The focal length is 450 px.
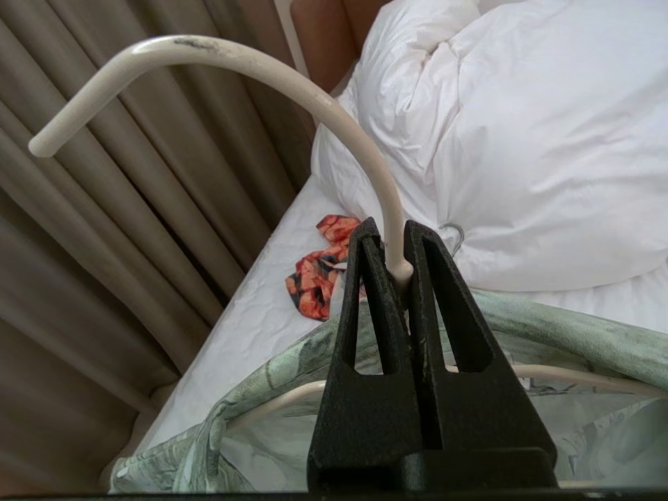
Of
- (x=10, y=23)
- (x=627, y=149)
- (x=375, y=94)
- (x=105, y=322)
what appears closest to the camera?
(x=627, y=149)

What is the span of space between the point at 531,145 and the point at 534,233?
0.156 metres

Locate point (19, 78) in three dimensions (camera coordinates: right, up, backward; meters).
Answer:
(-0.876, 0.478, -1.289)

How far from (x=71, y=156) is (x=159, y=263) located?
45.7 cm

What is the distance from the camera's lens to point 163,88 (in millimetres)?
1679

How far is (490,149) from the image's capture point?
2.601 ft

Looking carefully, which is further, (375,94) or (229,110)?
(229,110)

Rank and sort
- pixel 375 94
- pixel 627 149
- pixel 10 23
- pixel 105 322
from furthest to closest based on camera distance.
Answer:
pixel 105 322 > pixel 10 23 > pixel 375 94 > pixel 627 149

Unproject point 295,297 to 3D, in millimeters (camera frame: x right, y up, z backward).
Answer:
(-91, -111, -1062)

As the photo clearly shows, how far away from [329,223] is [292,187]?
1051mm

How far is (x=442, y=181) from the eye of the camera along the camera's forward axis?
87.1 cm

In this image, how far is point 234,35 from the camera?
1.845 m

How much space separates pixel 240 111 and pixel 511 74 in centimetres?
134.4

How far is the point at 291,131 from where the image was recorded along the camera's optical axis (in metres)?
2.133

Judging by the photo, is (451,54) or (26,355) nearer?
(451,54)

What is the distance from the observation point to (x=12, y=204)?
1422mm

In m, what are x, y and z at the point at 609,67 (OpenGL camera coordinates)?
(0.482, 0.320, -0.744)

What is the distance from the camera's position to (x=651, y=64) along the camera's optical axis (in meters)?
0.731

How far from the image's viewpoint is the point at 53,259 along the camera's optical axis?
1.527 meters

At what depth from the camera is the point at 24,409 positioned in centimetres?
151.7

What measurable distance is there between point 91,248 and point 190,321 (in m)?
0.479

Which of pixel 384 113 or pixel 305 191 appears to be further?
pixel 305 191

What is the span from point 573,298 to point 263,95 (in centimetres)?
159.9
